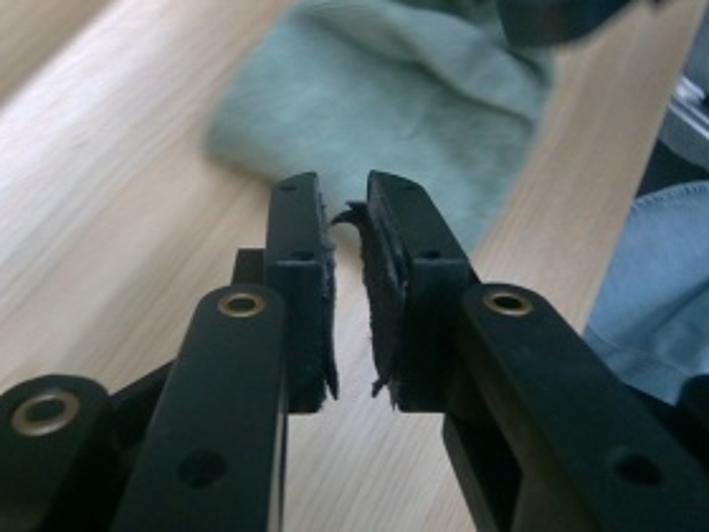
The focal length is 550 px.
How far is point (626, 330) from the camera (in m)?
0.265
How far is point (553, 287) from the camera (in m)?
0.173
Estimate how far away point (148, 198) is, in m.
0.148
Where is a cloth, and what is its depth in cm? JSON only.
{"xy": [383, 84], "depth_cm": 17.1}
